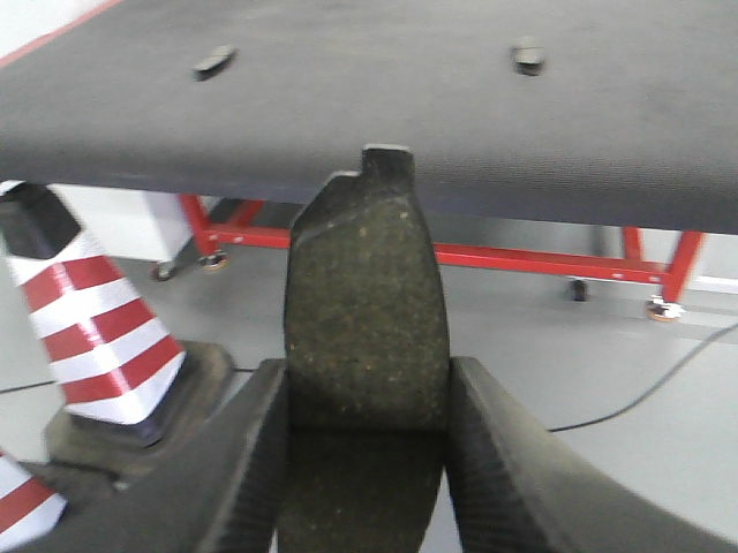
Q: Let me know the depth of point (145, 230). I need it in inches.
A: Approximately 64.5 inches.
Q: Let me know the depth of point (119, 218). I need it in inches.
A: Approximately 64.2 inches.
Q: Let me know the depth of point (333, 493). I need it in inches.
A: Approximately 4.5 inches.
Q: Let me know the depth of point (270, 494). I need it in inches.
A: Approximately 3.8 inches.
Q: Let me know the depth of point (54, 243). I need it in inches.
A: Approximately 41.0 inches.
Q: Let me know the depth of point (285, 76). I need it in inches.
A: Approximately 33.3 inches.
Q: How far does the camera sit from point (384, 30)? I need it in inches.
A: Approximately 37.1 inches.
